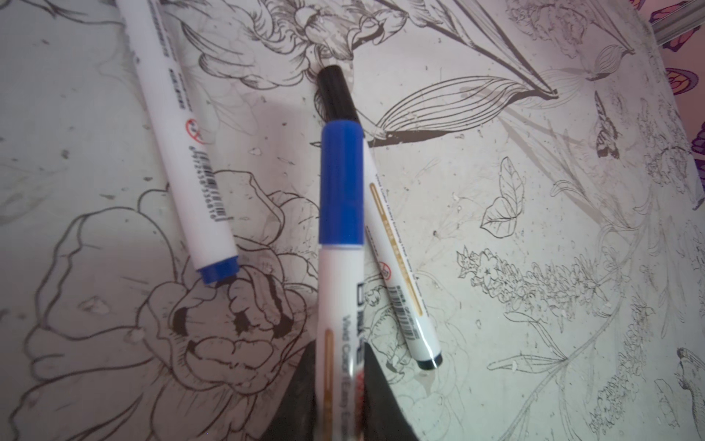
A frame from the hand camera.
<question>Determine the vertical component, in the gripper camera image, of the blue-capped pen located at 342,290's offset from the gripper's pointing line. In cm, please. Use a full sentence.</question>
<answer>Viewed through the wrist-mounted camera, the blue-capped pen located at 342,290 is displaced vertically from the gripper's boresight by 4.1 cm up.</answer>
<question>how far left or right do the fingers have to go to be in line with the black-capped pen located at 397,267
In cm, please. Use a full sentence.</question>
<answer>The lateral shift required before the jaws line up with the black-capped pen located at 397,267 is 2.8 cm to the right.</answer>
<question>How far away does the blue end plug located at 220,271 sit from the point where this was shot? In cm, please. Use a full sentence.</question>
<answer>The blue end plug located at 220,271 has a depth from the camera of 8.2 cm.</answer>
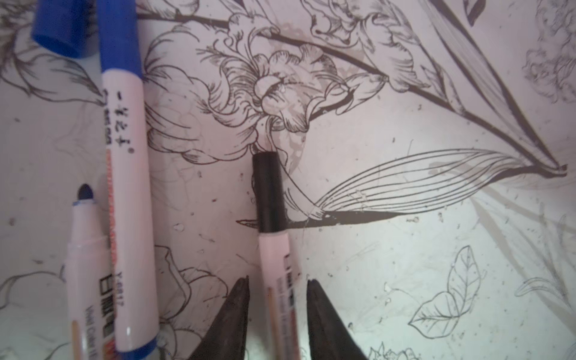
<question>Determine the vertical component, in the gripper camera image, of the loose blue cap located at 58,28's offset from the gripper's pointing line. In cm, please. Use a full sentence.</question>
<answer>Viewed through the wrist-mounted camera, the loose blue cap located at 58,28 is displaced vertically from the gripper's boresight by 10.0 cm up.</answer>
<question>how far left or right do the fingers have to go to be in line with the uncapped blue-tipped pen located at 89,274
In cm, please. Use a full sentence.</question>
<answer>The lateral shift required before the jaws line up with the uncapped blue-tipped pen located at 89,274 is 6.8 cm to the left.</answer>
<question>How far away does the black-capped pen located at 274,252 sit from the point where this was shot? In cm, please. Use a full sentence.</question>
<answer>The black-capped pen located at 274,252 has a depth from the camera of 9.2 cm.</answer>
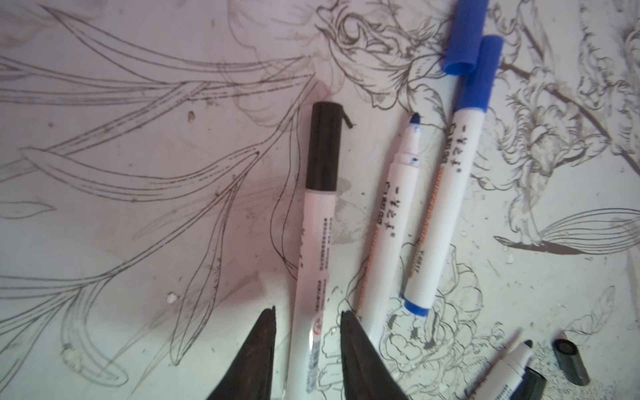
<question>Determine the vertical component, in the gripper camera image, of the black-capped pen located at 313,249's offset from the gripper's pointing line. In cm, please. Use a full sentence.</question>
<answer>Viewed through the wrist-mounted camera, the black-capped pen located at 313,249 is displaced vertically from the gripper's boresight by 2.3 cm up.</answer>
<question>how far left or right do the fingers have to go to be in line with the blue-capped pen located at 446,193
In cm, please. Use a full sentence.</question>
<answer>The lateral shift required before the jaws line up with the blue-capped pen located at 446,193 is 7.3 cm to the right.</answer>
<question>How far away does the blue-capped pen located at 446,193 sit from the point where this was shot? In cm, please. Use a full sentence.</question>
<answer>The blue-capped pen located at 446,193 has a depth from the camera of 11.6 cm.</answer>
